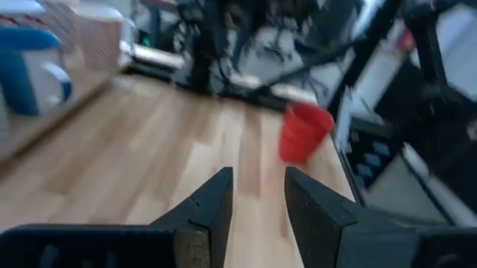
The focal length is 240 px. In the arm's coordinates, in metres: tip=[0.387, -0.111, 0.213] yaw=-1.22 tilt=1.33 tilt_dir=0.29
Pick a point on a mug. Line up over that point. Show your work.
Mug: at (35, 81)
Going straight down, the gripper lands: below the image
Error right in the image ~ -0.263 m
Error up in the image ~ 0.218 m
Image right, in the arm's axes = (cos(yaw), sin(yaw)) = (cos(-1.22), sin(-1.22)) = (0.344, -0.939)
Image up, in the arm's axes = (-sin(yaw), cos(yaw)) = (0.939, 0.344)
Move = error right * image right + error up * image up = -0.263 * (0.344, -0.939) + 0.218 * (0.939, 0.344) = (0.114, 0.322) m
Target = tip + move = (0.387, -0.111) + (0.114, 0.322) = (0.501, 0.211) m
Distance to move = sqrt(0.114**2 + 0.322**2) = 0.342 m
Lined up already (within 0.02 m)? 0.342 >= 0.02, so no
